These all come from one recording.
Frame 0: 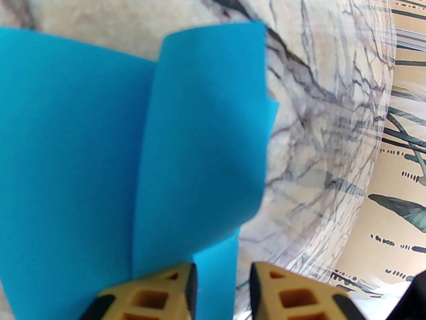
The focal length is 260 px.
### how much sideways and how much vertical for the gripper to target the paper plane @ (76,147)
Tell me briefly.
The move is 0.027 m to the left and 0.060 m up.

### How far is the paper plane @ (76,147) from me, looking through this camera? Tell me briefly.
Maybe 0.048 m.

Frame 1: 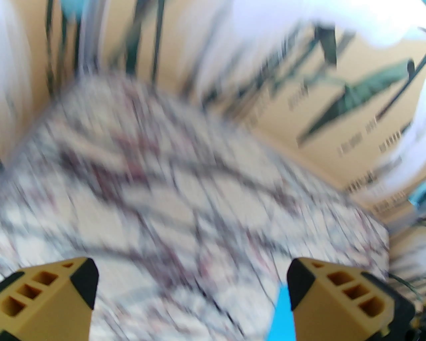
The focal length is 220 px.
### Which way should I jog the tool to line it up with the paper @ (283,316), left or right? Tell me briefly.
The paper @ (283,316)? right.

